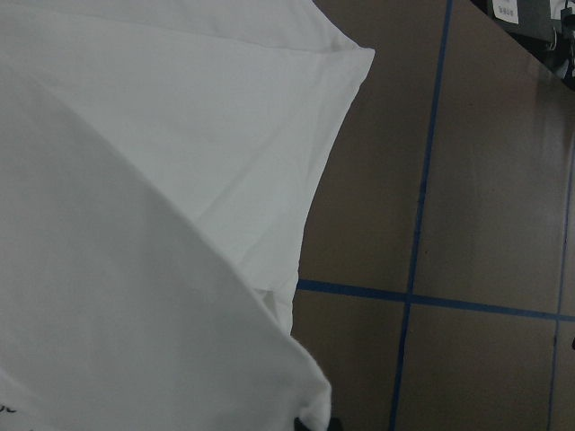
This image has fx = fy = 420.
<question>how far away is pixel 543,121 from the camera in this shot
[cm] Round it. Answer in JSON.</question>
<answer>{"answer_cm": 67}</answer>
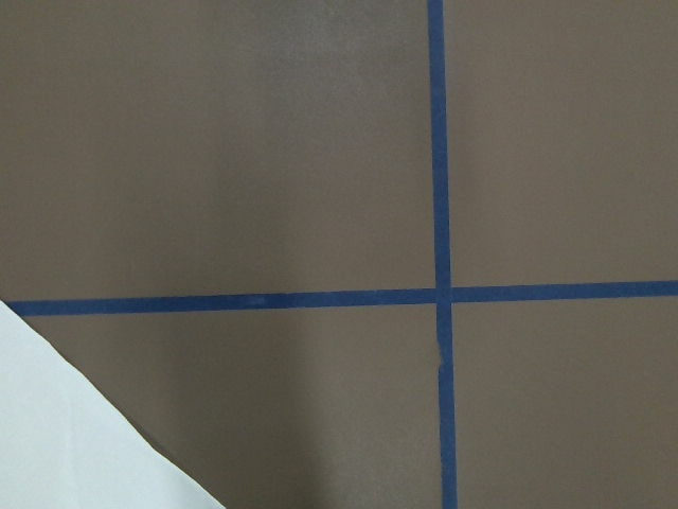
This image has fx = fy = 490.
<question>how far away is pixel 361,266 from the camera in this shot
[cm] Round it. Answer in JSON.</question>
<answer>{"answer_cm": 32}</answer>
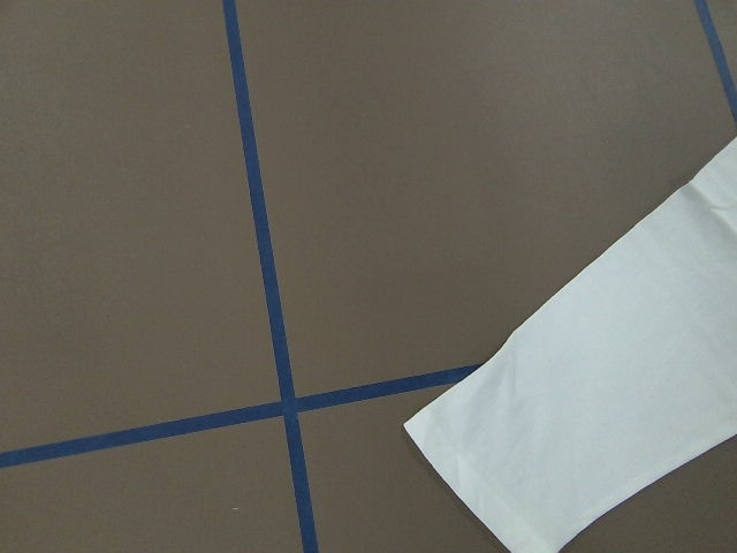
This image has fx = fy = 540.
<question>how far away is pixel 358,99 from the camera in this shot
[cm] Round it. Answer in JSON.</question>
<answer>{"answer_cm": 42}</answer>
